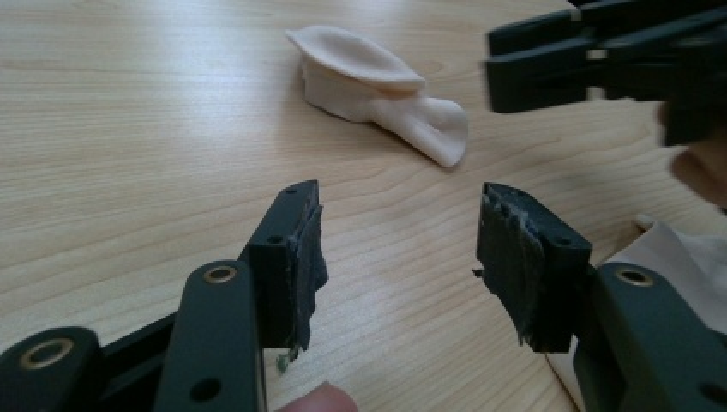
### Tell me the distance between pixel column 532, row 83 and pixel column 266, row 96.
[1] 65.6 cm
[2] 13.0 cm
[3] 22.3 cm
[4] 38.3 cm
2

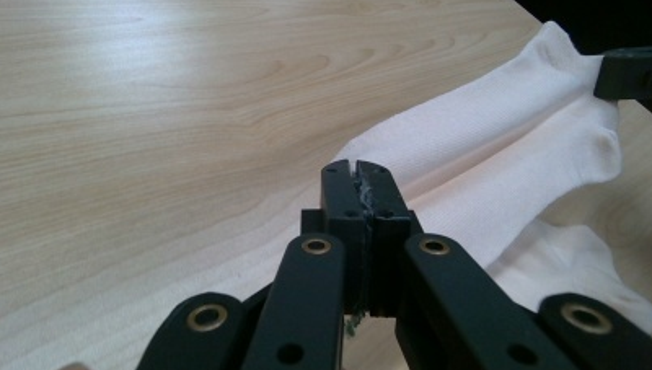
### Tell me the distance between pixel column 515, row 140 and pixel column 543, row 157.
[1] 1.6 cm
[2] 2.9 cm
1

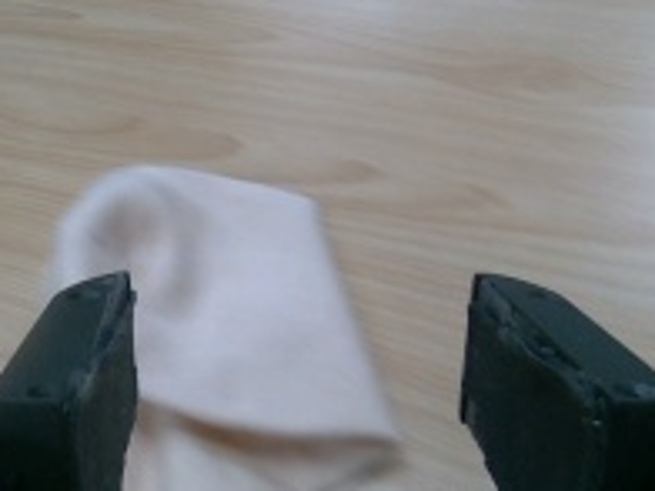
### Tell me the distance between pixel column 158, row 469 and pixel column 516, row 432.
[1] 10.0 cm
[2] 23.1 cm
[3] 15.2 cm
1

